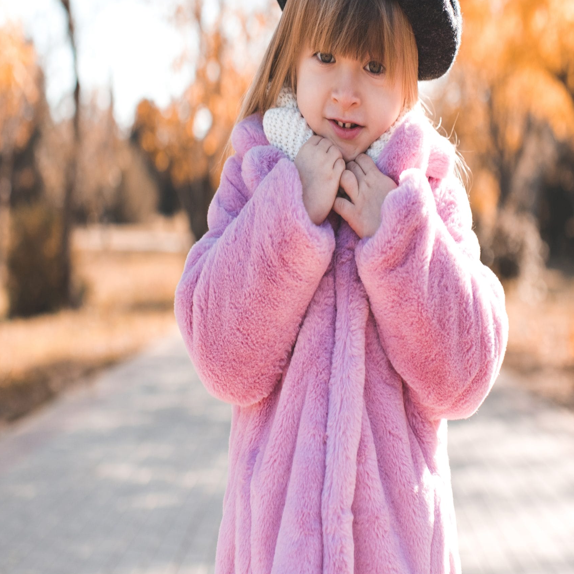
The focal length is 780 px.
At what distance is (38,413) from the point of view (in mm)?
6718

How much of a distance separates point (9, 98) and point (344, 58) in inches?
641

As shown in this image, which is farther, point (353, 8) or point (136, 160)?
point (136, 160)

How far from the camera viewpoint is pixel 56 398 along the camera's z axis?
7222 mm

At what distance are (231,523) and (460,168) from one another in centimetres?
93

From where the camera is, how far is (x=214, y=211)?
1.53 meters

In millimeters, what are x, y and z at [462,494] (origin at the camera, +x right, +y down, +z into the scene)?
(1073, 1265, 4747)

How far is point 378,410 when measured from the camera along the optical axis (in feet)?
4.62

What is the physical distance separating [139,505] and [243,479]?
3369 millimetres

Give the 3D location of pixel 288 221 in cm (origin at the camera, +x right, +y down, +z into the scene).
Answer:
(0, -11, 132)

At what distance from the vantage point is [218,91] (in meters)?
12.4

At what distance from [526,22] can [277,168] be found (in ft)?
24.9

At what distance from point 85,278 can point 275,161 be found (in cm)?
1198

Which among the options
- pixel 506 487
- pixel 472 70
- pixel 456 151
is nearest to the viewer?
pixel 456 151

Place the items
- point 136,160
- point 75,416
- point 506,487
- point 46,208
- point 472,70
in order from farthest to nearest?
point 136,160 → point 472,70 → point 46,208 → point 75,416 → point 506,487

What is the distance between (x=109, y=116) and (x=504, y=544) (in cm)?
1833

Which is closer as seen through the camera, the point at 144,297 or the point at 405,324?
the point at 405,324

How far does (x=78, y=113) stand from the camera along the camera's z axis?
12202 mm

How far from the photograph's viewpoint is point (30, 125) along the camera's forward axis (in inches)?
793

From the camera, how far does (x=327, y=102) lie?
1451 mm

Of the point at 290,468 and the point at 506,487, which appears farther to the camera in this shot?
the point at 506,487

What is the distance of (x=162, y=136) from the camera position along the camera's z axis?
1282cm

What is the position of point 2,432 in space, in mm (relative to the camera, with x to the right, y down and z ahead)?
(-2160, 1104, 6138)
